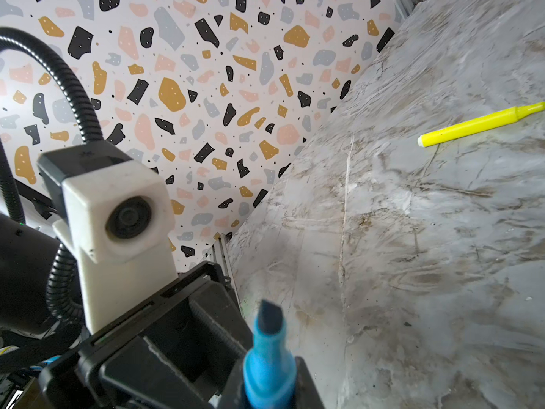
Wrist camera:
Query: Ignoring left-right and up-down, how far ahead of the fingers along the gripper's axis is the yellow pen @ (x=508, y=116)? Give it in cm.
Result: 22.3 centimeters
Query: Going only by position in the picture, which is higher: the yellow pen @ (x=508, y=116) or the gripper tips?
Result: the yellow pen @ (x=508, y=116)
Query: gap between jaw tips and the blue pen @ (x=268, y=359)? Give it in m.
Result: 0.040 meters
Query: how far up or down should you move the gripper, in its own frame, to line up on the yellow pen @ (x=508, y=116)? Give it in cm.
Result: up 6.3 centimeters
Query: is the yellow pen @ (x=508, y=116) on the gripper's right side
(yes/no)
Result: yes
